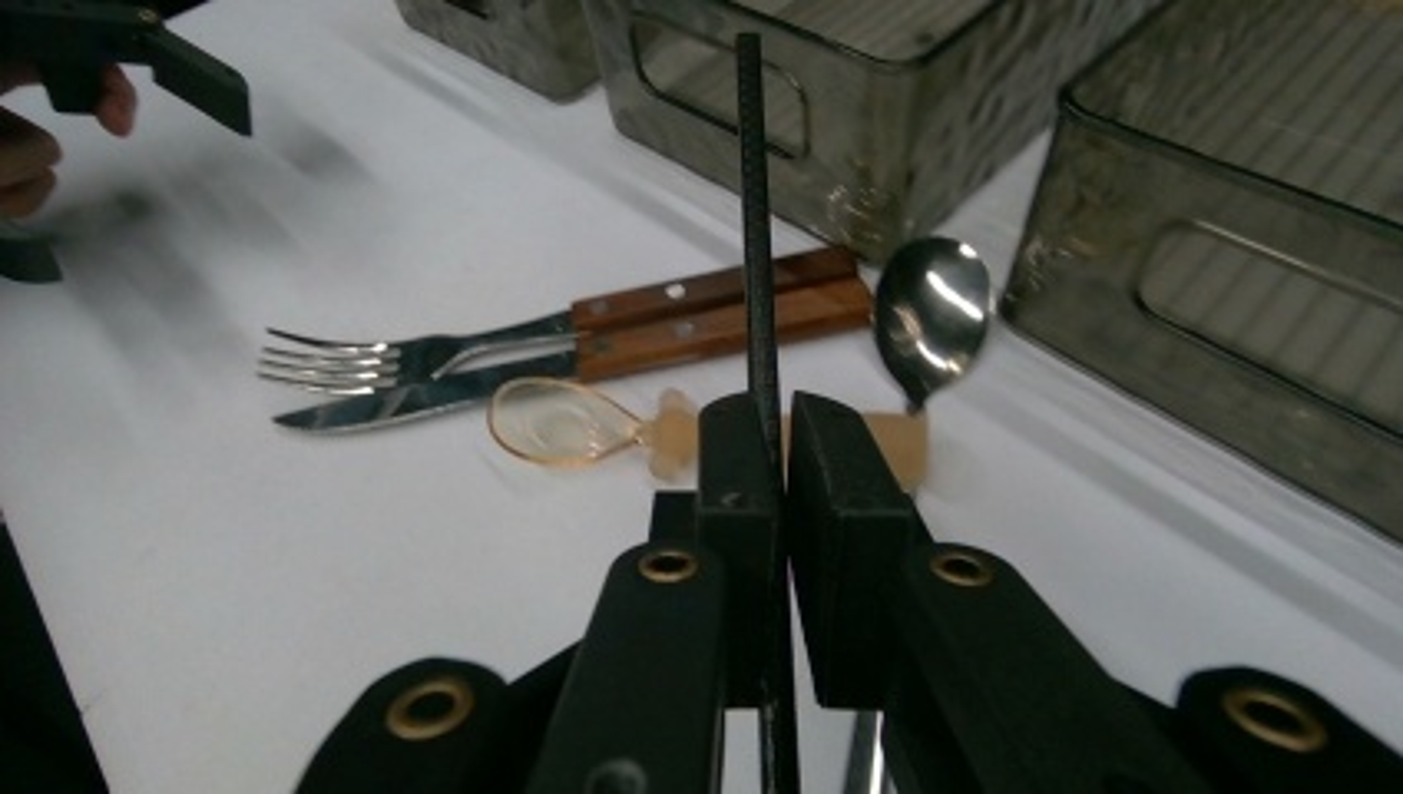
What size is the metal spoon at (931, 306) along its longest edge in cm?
4.7 cm

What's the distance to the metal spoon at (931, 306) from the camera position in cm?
21.6 cm

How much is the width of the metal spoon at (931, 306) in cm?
3.3 cm

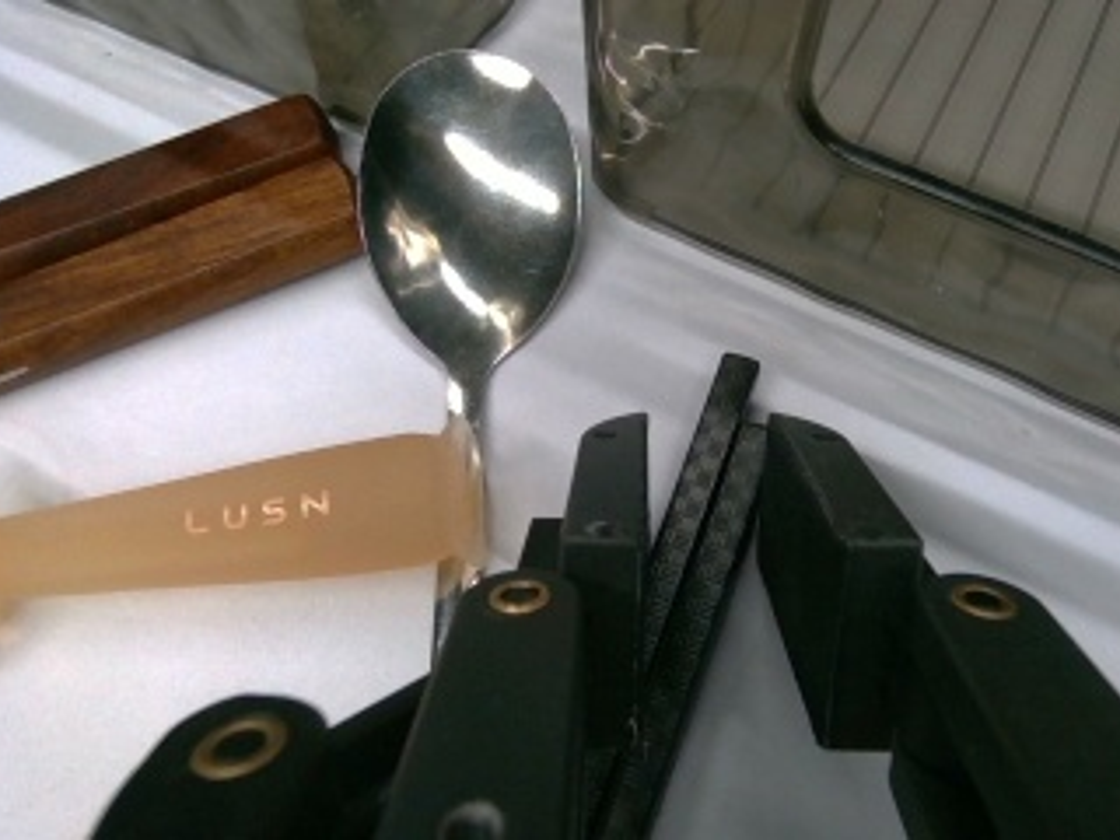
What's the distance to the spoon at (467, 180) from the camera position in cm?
12.0 cm

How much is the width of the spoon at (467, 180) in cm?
3.2 cm

